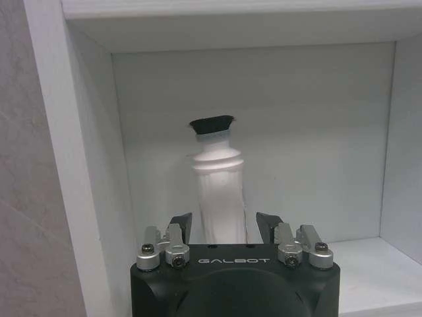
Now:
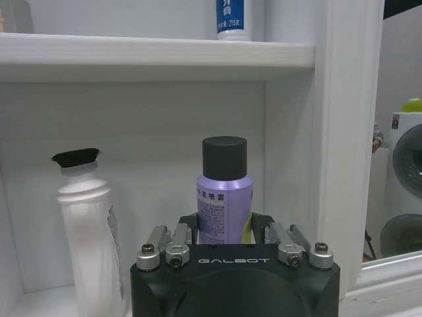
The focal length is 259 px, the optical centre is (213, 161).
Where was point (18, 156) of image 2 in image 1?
[137, 127]
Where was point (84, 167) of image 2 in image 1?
[219, 135]
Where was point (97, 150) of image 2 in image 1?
[232, 118]
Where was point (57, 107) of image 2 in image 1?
[176, 76]
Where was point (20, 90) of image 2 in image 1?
[143, 59]
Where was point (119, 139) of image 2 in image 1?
[233, 109]
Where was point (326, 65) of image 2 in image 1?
out of view
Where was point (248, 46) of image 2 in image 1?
out of view
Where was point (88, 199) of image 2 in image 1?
[226, 168]
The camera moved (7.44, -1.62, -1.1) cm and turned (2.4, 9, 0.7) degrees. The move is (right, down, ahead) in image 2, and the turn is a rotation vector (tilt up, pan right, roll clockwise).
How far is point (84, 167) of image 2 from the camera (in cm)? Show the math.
Match in image 1: (219, 135)
Lens distortion: small
Without the rotation = (219, 135) rotated by (-2.4, -9, -0.7) degrees = (178, 146)
Disparity in x = 178 − 84 = 94 px
Pixels from centre = 178 − 213 = -35 px
Depth = (focal length × move right − pixels from centre × move ahead) / disparity = (259 × 7.44 − (-35) × (-1.1)) / 94 = (1926.96 − 38.5) / 94 = 1888.46 / 94 = 20.1 cm
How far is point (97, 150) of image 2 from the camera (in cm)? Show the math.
Match in image 1: (232, 118)
Lens distortion: small
Without the rotation = (232, 118) rotated by (-2.4, -9, -0.7) degrees = (191, 129)
Disparity in x = 191 − 97 = 94 px
Pixels from centre = 191 − 213 = -22 px
Depth = (focal length × move right − pixels from centre × move ahead) / disparity = (259 × 7.44 − (-22) × (-1.1)) / 94 = (1926.96 − 24.2) / 94 = 1902.76 / 94 = 20.2 cm
